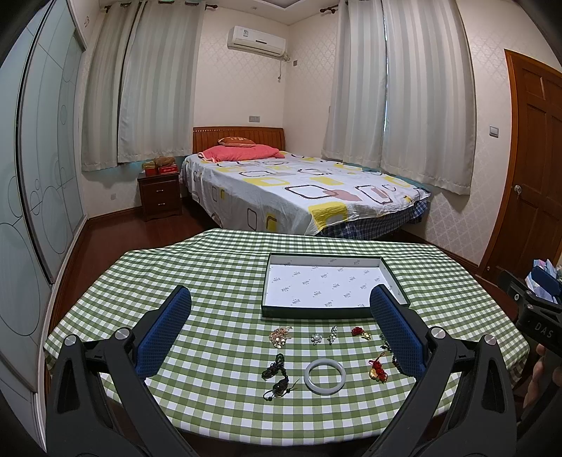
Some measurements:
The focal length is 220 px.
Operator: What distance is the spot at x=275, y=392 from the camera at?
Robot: 25.9 centimetres
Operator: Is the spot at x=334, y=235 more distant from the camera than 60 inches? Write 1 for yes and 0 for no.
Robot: 0
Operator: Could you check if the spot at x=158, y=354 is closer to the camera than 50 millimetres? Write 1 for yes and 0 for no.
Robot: 0
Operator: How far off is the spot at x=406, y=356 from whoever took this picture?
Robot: 6.7 centimetres
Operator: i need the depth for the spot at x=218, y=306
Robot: 43.8 centimetres
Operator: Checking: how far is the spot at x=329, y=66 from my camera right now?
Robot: 211.7 centimetres
